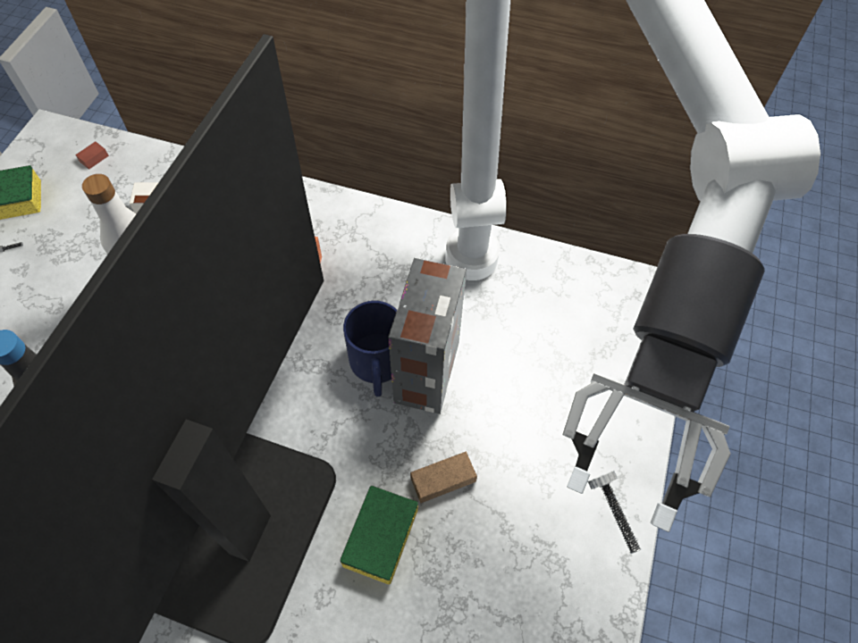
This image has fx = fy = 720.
Figure out the depth difference between the box at pixel (x=426, y=334) and the closer monitor at pixel (x=145, y=391)

The difference in camera distance, the box at pixel (x=426, y=334) minus the monitor at pixel (x=145, y=391), is 0.24m.

Distance, the mug at pixel (x=370, y=336) to the box at pixel (x=426, y=334)?

The 3D distance between the mug at pixel (x=370, y=336) and the box at pixel (x=426, y=334) comes to 0.21m.

the mug at pixel (x=370, y=336) or the sponge at pixel (x=379, y=535) nearer to camera

Of the mug at pixel (x=370, y=336) and the sponge at pixel (x=379, y=535), the one in front from the camera's view is the sponge.

Length of the straight line joining the sponge at pixel (x=379, y=535) and the monitor at pixel (x=145, y=391)?

Measured point to point, the sponge at pixel (x=379, y=535) and the monitor at pixel (x=145, y=391) are 0.37m apart.

Judging from the image, how far is the spot at (x=800, y=496) from the spot at (x=180, y=509)?

As the crow flies, the spot at (x=800, y=496) to the spot at (x=180, y=509) is 1.47m.

is the spot at (x=707, y=71) closer than 1.1m to the camera
Write 1 for yes and 0 for no.

1

